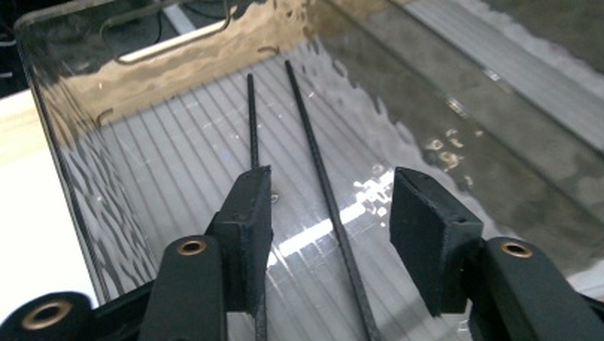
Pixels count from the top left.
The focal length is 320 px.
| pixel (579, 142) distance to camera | 5.2 in |
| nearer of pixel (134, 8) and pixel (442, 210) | Pixel (442, 210) |
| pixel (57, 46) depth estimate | 7.6 in |
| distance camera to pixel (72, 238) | 7.3 in |
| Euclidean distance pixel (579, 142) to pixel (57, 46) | 10.8 in |
